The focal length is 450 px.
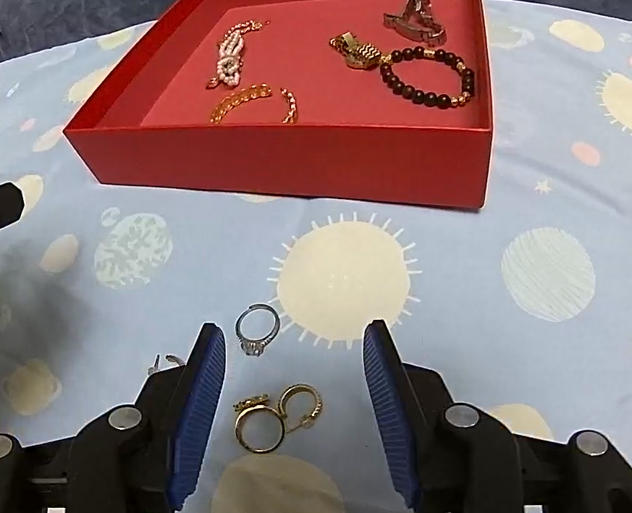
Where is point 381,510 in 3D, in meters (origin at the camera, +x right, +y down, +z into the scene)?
(0.025, 0.094, 0.144)

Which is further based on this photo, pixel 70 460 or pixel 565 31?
pixel 565 31

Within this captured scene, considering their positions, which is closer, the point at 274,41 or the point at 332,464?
the point at 332,464

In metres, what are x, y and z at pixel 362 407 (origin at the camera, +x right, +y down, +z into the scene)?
(0.019, 0.060, 0.168)

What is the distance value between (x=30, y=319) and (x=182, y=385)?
184 millimetres

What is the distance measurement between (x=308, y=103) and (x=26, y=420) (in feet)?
0.826

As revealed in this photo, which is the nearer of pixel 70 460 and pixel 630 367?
pixel 70 460

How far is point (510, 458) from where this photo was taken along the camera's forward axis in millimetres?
68

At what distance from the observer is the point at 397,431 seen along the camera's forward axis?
8.6cm

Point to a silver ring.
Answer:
(258, 326)

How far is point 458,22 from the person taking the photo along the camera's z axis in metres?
0.296

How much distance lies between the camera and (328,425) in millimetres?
166

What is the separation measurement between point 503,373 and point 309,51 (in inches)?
10.27

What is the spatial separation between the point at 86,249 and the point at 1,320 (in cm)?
7.4

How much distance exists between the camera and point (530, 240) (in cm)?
19.4

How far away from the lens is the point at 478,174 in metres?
0.184

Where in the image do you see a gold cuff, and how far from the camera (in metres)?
[232, 103], 0.286 metres

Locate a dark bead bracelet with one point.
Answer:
[430, 78]

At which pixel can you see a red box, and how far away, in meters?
(292, 174), 0.216 meters

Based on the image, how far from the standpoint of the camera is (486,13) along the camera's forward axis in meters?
0.304

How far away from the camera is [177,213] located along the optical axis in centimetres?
24.2

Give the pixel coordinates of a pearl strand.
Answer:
(231,60)
